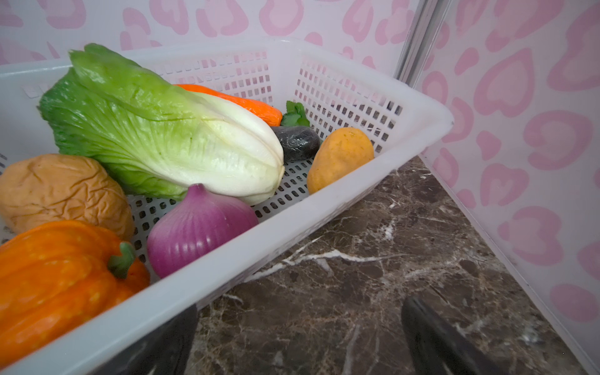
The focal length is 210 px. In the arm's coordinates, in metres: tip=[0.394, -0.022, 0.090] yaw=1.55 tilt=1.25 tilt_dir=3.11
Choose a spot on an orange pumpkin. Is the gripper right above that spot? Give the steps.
Orange pumpkin: at (72, 270)
Going straight down, the gripper lands at: (291, 348)
Error right in the picture ≈ -0.109 m
Error up in the picture ≈ 0.016 m
Picture right, in the arm's axes = (cos(yaw), sin(yaw)) = (cos(1.55), sin(1.55)) = (0.021, 1.000)
Picture up, in the arm's axes = (-sin(yaw), cos(yaw)) = (-1.000, 0.021)
Move = error right * picture right + error up * picture up = -0.109 * (0.021, 1.000) + 0.016 * (-1.000, 0.021) = (-0.018, -0.109) m
Goal = tip + move = (0.394, -0.022) + (-0.018, -0.109) = (0.376, -0.131) m
Distance to move = sqrt((-0.018)^2 + (-0.109)^2) = 0.110 m
Lined up (within 0.02 m)? 0.110 >= 0.02, so no
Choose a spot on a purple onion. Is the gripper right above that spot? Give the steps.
Purple onion: at (211, 217)
Going straight down, the gripper lands at: (291, 348)
Error right in the picture ≈ -0.057 m
Error up in the picture ≈ 0.059 m
Picture right, in the arm's axes = (cos(yaw), sin(yaw)) = (cos(1.55), sin(1.55)) = (0.021, 1.000)
Picture up, in the arm's axes = (-sin(yaw), cos(yaw)) = (-1.000, 0.021)
Move = error right * picture right + error up * picture up = -0.057 * (0.021, 1.000) + 0.059 * (-1.000, 0.021) = (-0.060, -0.056) m
Goal = tip + move = (0.394, -0.022) + (-0.060, -0.056) = (0.334, -0.078) m
Distance to move = sqrt((-0.060)^2 + (-0.056)^2) = 0.082 m
Lined up (within 0.02 m)? 0.082 >= 0.02, so no
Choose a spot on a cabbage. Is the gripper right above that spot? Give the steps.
Cabbage: at (167, 138)
Going straight down, the gripper lands at: (291, 348)
Error right in the picture ≈ -0.100 m
Error up in the picture ≈ 0.111 m
Picture right, in the arm's axes = (cos(yaw), sin(yaw)) = (cos(1.55), sin(1.55)) = (0.021, 1.000)
Picture up, in the arm's axes = (-sin(yaw), cos(yaw)) = (-1.000, 0.021)
Move = error right * picture right + error up * picture up = -0.100 * (0.021, 1.000) + 0.111 * (-1.000, 0.021) = (-0.113, -0.098) m
Goal = tip + move = (0.394, -0.022) + (-0.113, -0.098) = (0.281, -0.120) m
Distance to move = sqrt((-0.113)^2 + (-0.098)^2) = 0.150 m
Lined up (within 0.02 m)? 0.150 >= 0.02, so no
